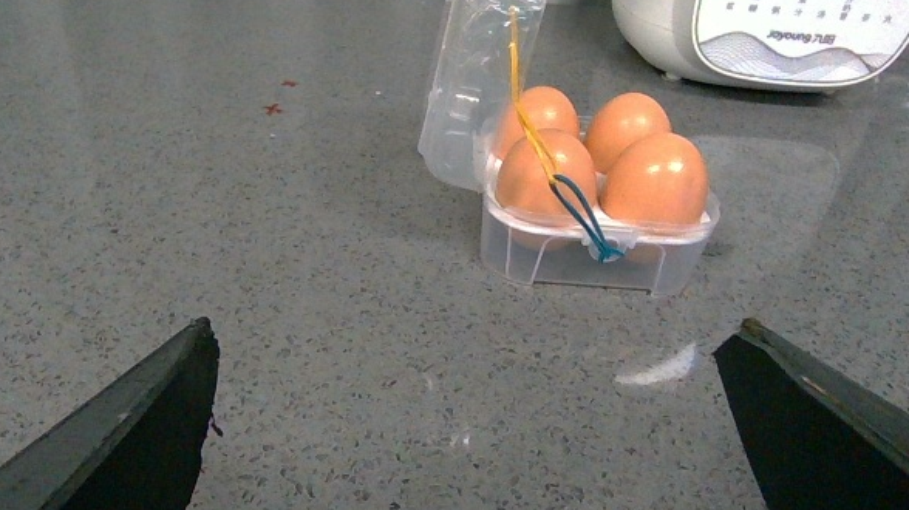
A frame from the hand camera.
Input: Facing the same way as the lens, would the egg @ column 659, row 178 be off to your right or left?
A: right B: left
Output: A
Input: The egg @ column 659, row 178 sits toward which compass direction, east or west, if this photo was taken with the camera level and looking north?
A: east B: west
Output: A
